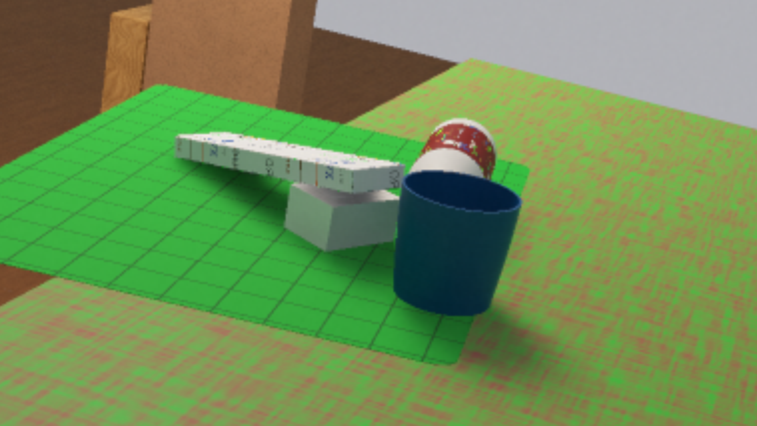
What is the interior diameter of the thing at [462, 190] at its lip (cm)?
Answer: Approximately 7.4cm.
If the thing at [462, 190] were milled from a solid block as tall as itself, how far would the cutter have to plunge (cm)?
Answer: Approximately 6.4cm.
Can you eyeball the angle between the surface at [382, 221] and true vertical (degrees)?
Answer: Approximately 0°.
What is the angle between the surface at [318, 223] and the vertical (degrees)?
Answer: Approximately 0°.
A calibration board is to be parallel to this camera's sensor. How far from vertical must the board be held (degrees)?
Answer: Approximately 19°.
